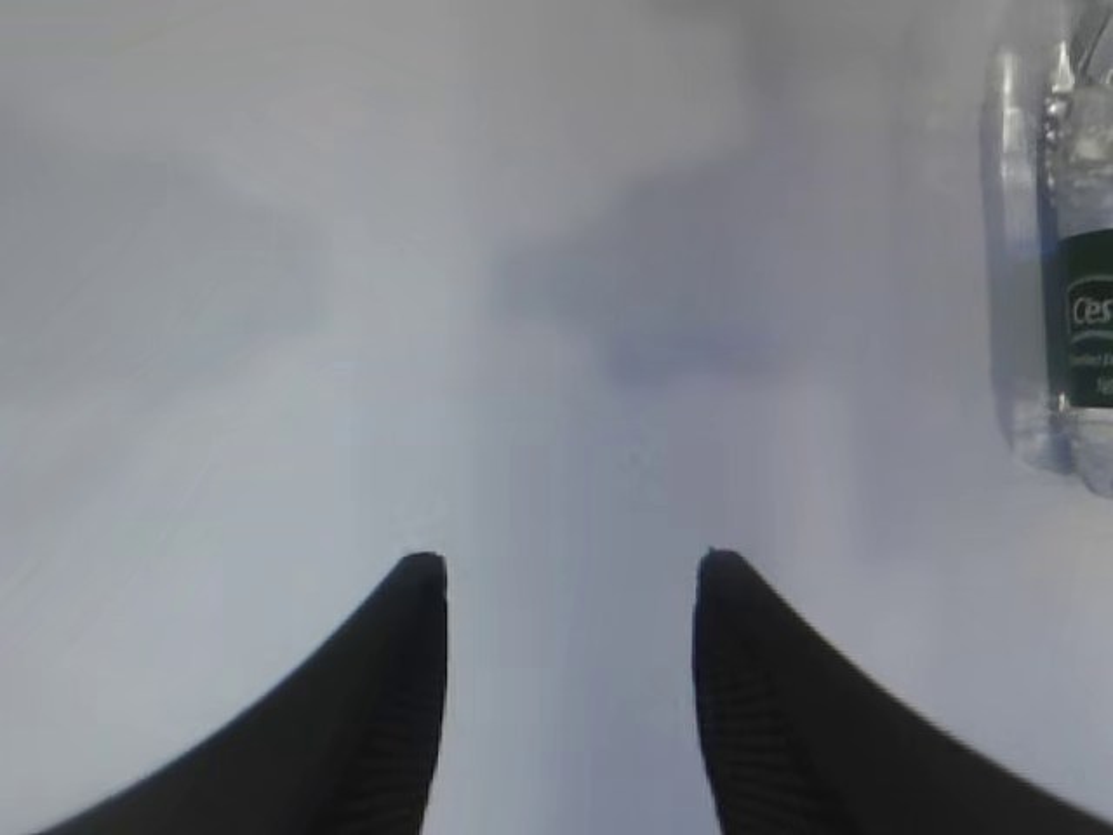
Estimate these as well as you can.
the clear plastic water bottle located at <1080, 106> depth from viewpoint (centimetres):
27
